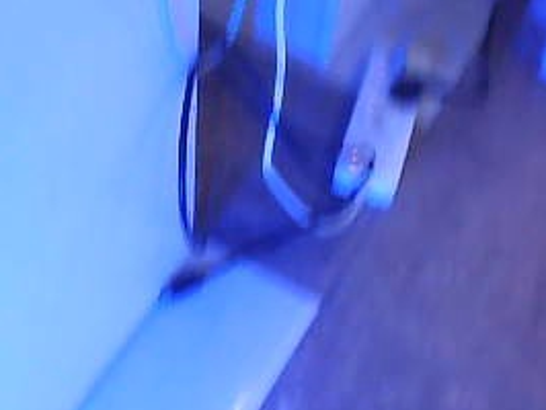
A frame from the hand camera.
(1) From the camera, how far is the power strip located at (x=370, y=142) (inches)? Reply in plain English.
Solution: The power strip located at (x=370, y=142) has a depth from the camera of 46.1 in.
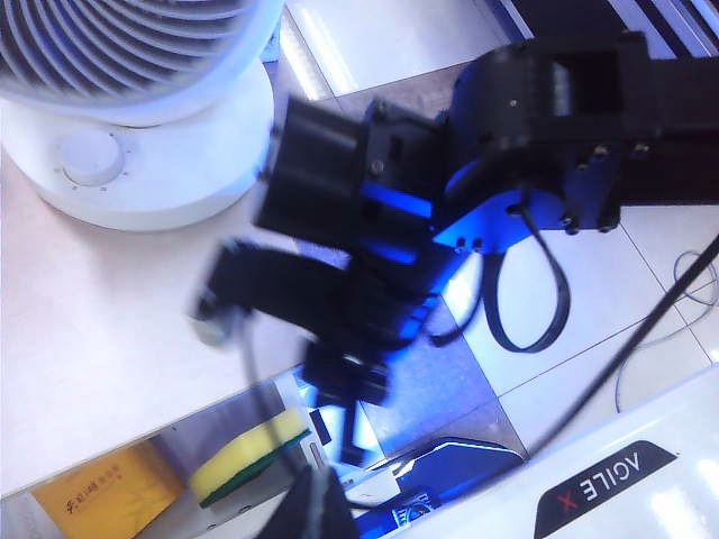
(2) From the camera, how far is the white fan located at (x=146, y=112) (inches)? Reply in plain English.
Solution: The white fan located at (x=146, y=112) has a depth from the camera of 11.2 in.
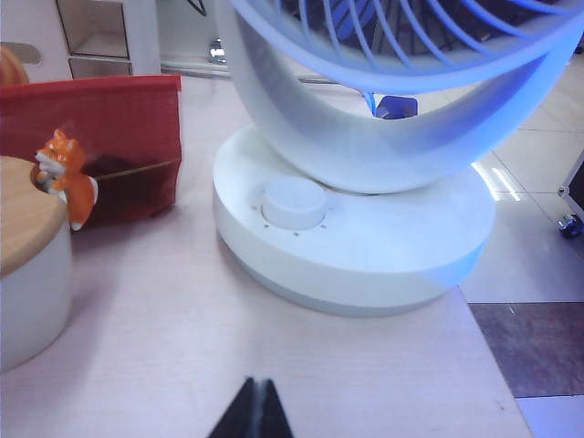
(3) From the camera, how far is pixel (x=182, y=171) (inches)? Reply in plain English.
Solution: Pixel (x=182, y=171) has a depth from the camera of 14.5 in.
